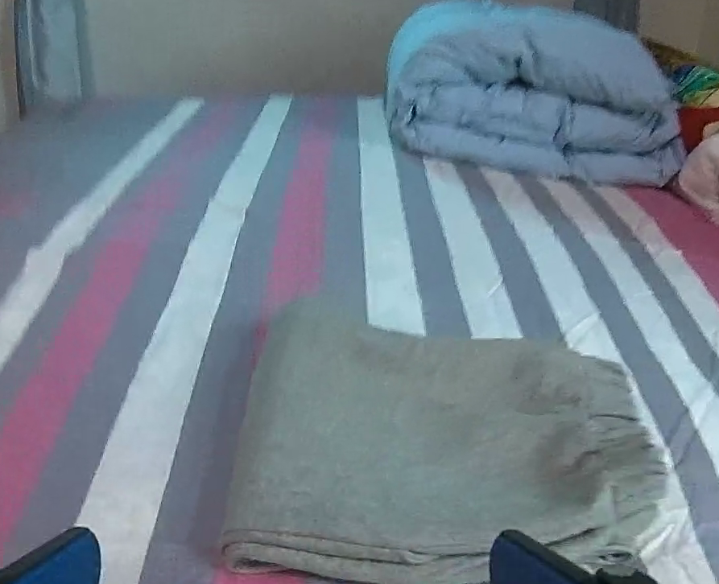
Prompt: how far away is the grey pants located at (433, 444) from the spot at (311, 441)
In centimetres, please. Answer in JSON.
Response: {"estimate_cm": 8.4}

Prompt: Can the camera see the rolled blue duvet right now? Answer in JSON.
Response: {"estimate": true}

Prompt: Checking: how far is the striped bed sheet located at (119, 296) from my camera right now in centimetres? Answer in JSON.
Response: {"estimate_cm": 57.8}

